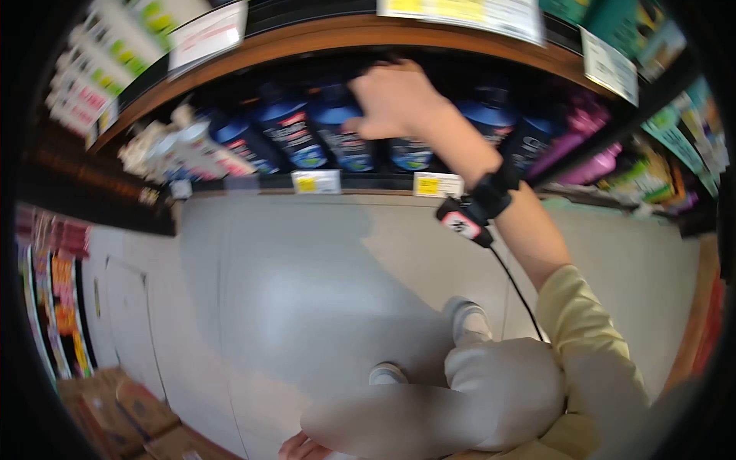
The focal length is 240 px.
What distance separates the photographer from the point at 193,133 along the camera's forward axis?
0.303 m

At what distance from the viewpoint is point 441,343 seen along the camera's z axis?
0.496 metres

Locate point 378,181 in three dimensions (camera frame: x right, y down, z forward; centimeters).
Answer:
(2.4, -10.5, 50.9)

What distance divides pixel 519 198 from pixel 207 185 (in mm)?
698

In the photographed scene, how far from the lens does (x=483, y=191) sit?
19.4 cm

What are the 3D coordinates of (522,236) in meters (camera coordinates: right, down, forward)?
(0.143, 0.006, 0.186)

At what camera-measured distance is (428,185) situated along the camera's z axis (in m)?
0.433

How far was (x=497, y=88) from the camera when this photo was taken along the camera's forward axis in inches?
8.40

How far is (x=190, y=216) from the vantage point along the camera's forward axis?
0.609 meters

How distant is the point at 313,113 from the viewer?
295 millimetres

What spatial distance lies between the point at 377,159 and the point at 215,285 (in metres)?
0.584

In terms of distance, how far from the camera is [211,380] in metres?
0.547

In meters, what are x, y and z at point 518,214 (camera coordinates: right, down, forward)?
(0.135, -0.013, 0.181)

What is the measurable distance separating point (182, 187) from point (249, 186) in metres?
0.253

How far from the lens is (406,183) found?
49.8cm
